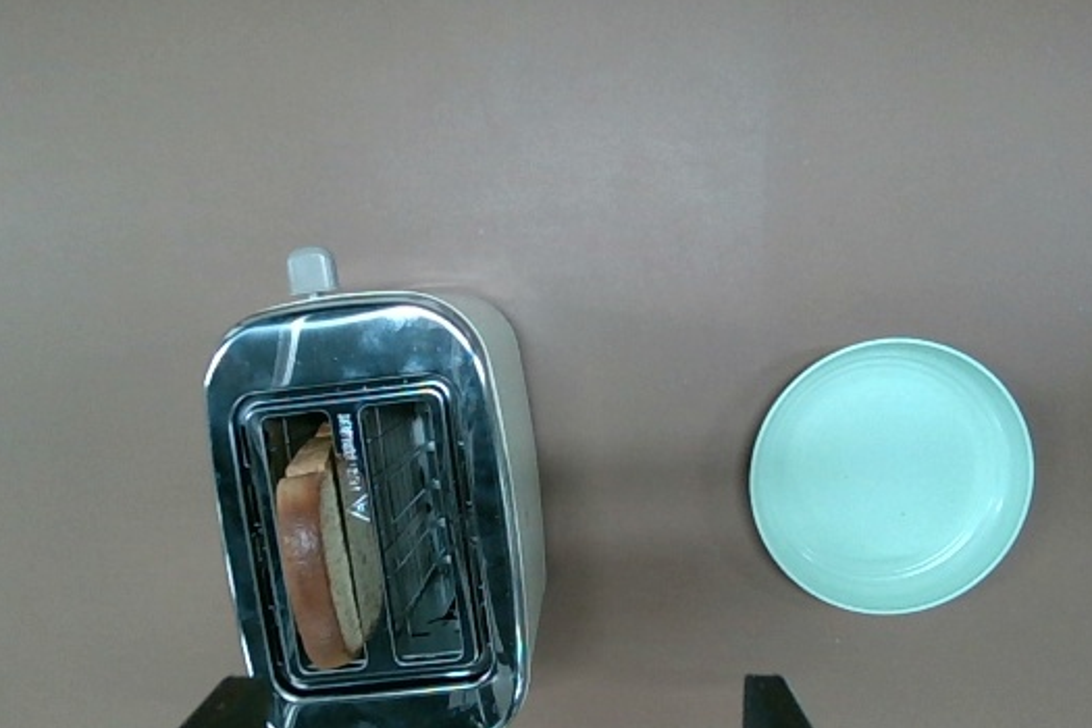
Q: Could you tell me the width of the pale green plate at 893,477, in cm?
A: roughly 20.1cm
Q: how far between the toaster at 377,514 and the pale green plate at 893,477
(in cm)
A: roughly 37.1cm
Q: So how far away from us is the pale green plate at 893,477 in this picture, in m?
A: roughly 0.581m
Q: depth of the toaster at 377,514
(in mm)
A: roughly 427mm
